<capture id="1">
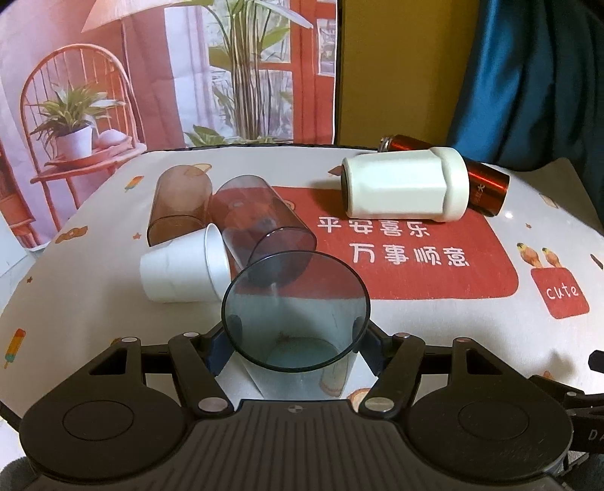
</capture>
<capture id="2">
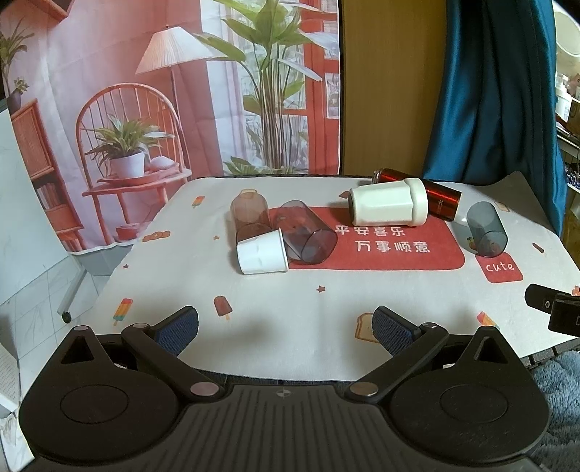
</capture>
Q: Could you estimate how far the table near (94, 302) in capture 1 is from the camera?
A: About 0.229m.
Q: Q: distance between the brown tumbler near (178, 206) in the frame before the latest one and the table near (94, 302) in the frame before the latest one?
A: Around 0.134m.
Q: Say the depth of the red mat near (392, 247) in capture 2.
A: Looks like 0.441m.
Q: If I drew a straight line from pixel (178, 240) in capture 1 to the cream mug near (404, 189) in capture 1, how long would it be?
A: Estimated: 0.220m.
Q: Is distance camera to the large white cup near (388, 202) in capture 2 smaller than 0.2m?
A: no
